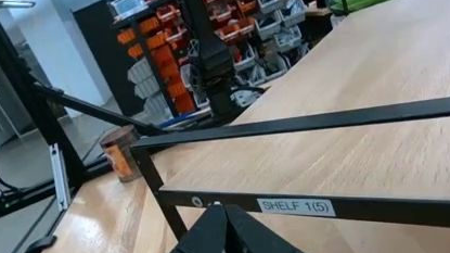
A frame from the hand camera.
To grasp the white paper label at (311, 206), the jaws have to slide right.
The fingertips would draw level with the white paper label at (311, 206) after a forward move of 4.3 cm.
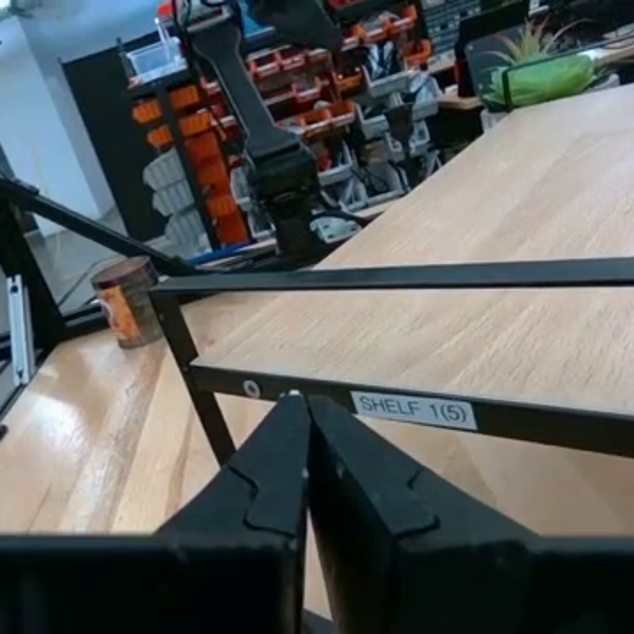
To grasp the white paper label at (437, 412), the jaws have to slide right.
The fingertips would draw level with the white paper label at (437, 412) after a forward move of 4.3 cm.
